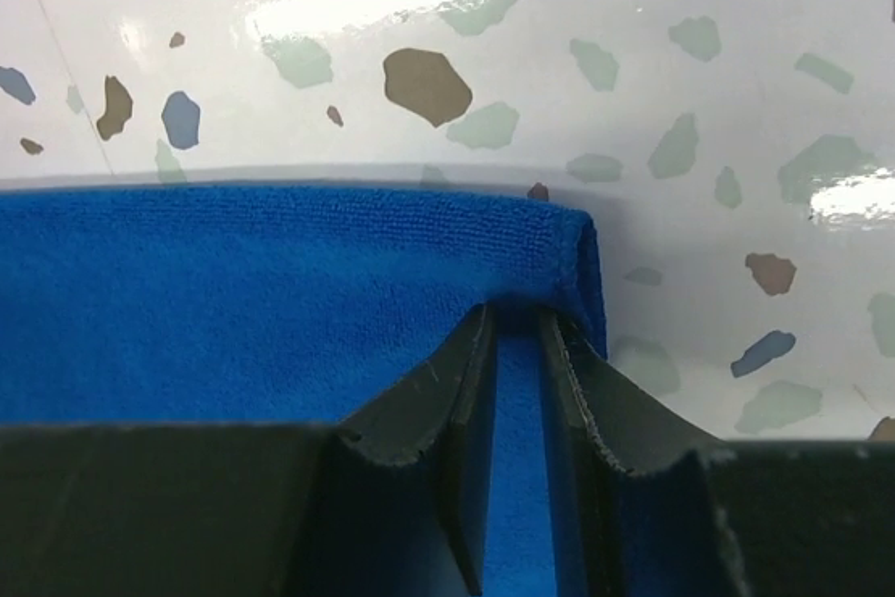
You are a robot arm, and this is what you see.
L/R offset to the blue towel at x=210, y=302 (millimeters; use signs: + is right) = -88
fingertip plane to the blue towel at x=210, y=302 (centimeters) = 2.0
